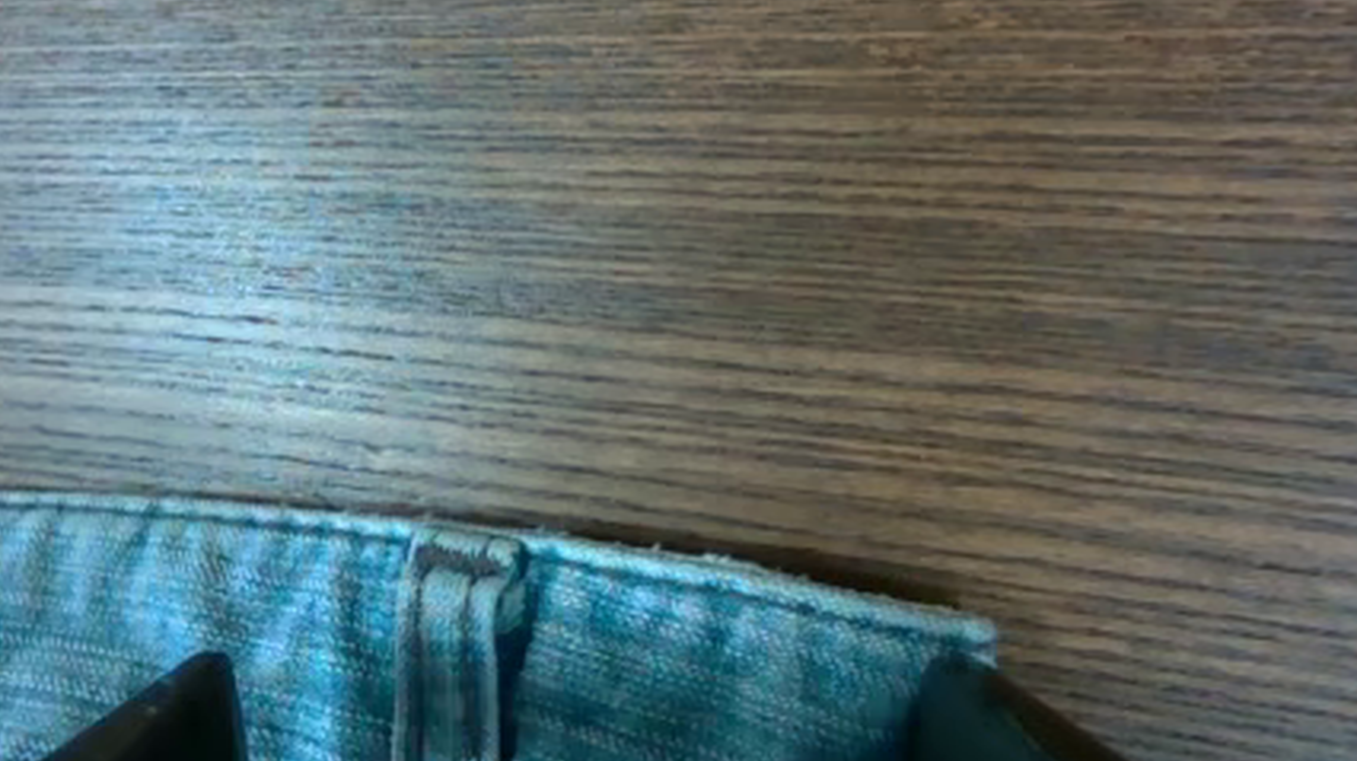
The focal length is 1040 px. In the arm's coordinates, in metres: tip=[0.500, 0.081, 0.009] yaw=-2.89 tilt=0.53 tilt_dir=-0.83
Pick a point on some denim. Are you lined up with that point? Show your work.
Denim: pixel (568, 718)
Where the gripper would land: (631, 672)
Gap right in the image ≈ -0.007 m
Gap up in the image ≈ -0.006 m
Image right, in the arm's axes = (cos(yaw), sin(yaw)) = (cos(-2.89), sin(-2.89)) = (-0.969, -0.249)
Image up, in the arm's axes = (-sin(yaw), cos(yaw)) = (0.249, -0.969)
Move = gap right · image right + gap up · image up = -0.007 · (-0.969, -0.249) + (-0.006) · (0.249, -0.969) = (0.005, 0.008) m
New position = tip + move = (0.500, 0.081) + (0.005, 0.008) = (0.505, 0.089) m
Length of the move = √(0.005² + 0.008²) = 0.009 m
Lined up (within 0.02 m)? 0.009 < 0.02, so yes
